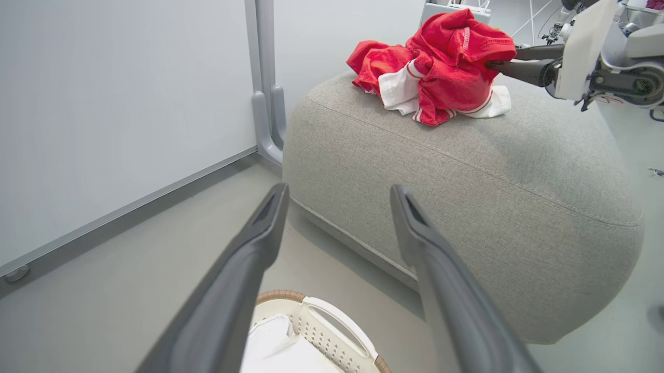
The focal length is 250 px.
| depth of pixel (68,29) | 13.7 inches |
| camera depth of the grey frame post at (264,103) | 27.6 inches |
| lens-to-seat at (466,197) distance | 13.3 inches |
